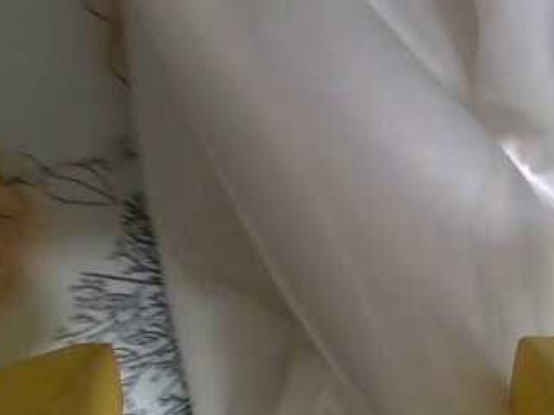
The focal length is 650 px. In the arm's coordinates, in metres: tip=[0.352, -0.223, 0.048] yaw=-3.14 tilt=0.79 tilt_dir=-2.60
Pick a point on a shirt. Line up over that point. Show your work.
Shirt: pixel (399, 149)
Where the gripper would land: (206, 314)
Offset right in the picture ≈ 0.032 m
Offset up in the picture ≈ 0.029 m
Picture right, in the arm's axes = (cos(yaw), sin(yaw)) = (cos(-3.14), sin(-3.14)) = (-1.000, -0.002)
Picture up, in the arm's axes = (-sin(yaw), cos(yaw)) = (0.002, -1.000)
Move = offset right × picture right + offset up × picture up = 0.032 × (-1.000, -0.002) + 0.029 × (0.002, -1.000) = (-0.032, -0.029) m
Target = tip + move = (0.352, -0.223) + (-0.032, -0.029) = (0.320, -0.252) m
Length of the move = √((-0.032)² + (-0.029)²) = 0.043 m
Lined up before the move (within 0.02 m)? 0.043 ≥ 0.02, so no
